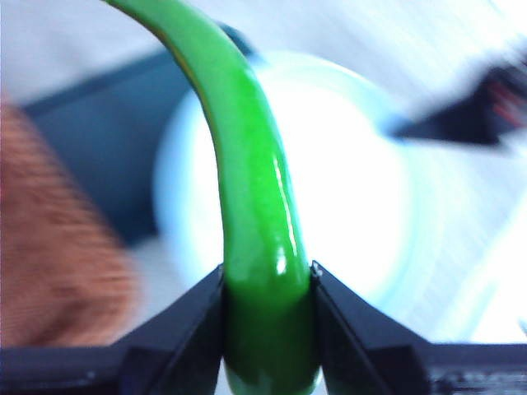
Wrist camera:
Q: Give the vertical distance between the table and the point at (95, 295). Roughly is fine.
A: Approx. 34 millimetres.
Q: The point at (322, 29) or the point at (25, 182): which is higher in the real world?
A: The point at (25, 182).
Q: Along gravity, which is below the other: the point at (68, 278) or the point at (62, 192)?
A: The point at (68, 278).
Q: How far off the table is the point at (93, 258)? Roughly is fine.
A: Approx. 49 millimetres.
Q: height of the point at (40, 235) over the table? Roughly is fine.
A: Approx. 16 millimetres.
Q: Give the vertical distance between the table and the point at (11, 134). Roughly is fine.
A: Approx. 58 millimetres.
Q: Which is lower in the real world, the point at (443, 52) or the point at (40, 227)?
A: The point at (443, 52).
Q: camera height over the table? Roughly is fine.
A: Approx. 338 millimetres.
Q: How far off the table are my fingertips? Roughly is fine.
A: Approx. 213 millimetres.
